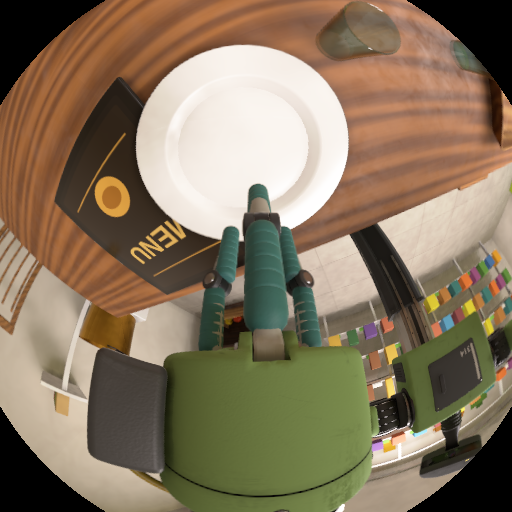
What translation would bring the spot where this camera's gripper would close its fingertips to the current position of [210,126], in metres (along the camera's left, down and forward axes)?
(0.056, -0.136, 0.041)

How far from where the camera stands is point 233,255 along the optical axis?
0.401 feet

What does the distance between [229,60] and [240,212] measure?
0.210 meters

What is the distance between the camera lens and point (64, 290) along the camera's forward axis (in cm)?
92.4

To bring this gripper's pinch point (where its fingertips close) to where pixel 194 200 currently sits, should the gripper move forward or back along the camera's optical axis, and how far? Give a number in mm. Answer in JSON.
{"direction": "forward", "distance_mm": 105}

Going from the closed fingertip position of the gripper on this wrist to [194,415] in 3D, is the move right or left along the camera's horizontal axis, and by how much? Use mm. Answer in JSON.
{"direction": "left", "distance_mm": 16}

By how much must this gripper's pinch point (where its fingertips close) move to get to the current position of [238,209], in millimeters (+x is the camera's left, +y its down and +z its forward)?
(27, -49, 130)

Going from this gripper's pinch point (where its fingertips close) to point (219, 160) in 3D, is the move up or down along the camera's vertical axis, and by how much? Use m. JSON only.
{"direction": "up", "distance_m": 0.103}

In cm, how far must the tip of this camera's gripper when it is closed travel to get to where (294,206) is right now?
14.7

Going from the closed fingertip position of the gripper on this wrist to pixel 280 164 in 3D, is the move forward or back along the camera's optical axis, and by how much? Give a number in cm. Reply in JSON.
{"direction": "forward", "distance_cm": 8.7}

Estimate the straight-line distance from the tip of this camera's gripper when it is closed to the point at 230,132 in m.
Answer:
0.143

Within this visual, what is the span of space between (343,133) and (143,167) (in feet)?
0.863

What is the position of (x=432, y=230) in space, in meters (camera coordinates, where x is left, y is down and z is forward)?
(-2.004, -0.290, 1.308)

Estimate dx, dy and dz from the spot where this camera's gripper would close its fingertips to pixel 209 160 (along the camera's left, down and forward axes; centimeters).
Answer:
(6.1, -10.4, 7.3)

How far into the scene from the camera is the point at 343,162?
203 millimetres

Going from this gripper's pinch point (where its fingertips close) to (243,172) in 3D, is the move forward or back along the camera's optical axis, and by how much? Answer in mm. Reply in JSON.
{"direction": "forward", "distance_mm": 91}

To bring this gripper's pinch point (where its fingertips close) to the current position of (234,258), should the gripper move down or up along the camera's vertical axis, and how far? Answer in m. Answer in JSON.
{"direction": "down", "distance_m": 0.021}

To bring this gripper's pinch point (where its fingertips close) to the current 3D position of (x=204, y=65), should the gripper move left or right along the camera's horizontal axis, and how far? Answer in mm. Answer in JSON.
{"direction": "left", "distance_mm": 56}

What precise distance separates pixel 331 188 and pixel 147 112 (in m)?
0.265

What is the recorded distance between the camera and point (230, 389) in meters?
0.031
